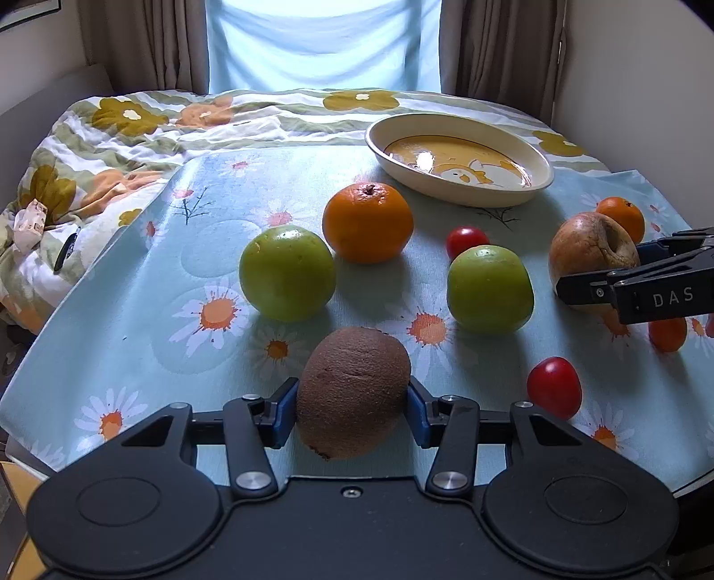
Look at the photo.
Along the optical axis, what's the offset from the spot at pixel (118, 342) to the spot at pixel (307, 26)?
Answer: 36.7 inches
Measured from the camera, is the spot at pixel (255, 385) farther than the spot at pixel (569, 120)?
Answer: Nope
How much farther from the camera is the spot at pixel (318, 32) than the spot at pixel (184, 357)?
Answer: 37.7 inches
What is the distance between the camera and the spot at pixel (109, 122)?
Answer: 31.2 inches
